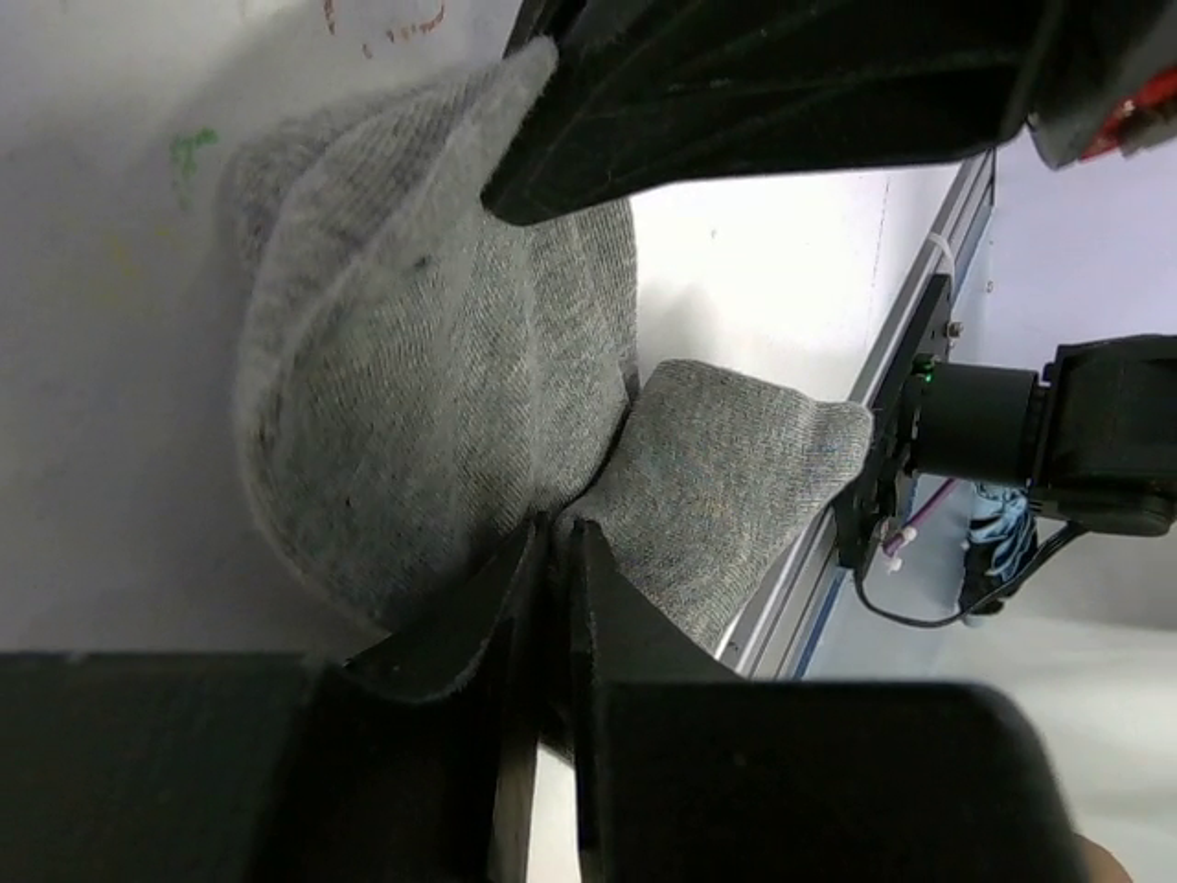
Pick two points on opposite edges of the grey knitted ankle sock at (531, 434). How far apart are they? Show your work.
True span: about 11.5 cm
Edge pixels: (274, 134), (706, 638)
Apparent span = sqrt((706 - 274)^2 + (638 - 134)^2) = 664 px
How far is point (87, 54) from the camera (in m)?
0.077
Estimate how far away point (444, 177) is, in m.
0.096
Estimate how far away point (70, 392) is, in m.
0.080
